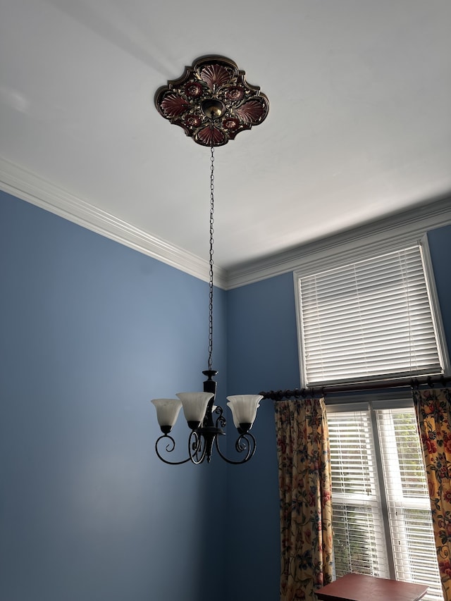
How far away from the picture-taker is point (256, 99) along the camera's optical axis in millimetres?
1955

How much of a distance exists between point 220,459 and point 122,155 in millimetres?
2379

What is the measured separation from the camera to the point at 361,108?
79.2 inches

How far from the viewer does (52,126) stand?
2107 mm

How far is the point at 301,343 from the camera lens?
10.6 feet

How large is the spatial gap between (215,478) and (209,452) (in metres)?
1.68

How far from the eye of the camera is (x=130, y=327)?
290cm

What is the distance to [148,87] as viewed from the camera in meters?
1.90

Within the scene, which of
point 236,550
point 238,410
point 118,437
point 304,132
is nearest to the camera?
point 238,410

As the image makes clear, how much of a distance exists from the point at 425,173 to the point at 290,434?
6.26 feet

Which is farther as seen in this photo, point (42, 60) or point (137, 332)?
point (137, 332)

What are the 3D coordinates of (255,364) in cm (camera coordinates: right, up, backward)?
(25, -53, -348)

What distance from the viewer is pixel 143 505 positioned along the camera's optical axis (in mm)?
2689

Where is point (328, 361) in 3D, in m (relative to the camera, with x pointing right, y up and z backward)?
(0.75, -0.45, -3.06)

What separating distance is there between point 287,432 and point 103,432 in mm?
1270

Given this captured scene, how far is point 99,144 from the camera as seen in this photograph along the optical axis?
87.7 inches

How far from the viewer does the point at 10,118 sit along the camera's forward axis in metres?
2.05

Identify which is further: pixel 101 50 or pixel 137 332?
pixel 137 332

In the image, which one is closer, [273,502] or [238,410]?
[238,410]

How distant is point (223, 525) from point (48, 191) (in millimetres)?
2723

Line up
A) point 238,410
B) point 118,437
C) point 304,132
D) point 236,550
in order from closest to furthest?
point 238,410
point 304,132
point 118,437
point 236,550

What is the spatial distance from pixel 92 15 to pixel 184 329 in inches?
86.7

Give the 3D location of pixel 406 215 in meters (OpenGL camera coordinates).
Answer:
(1.24, 0.58, -2.88)
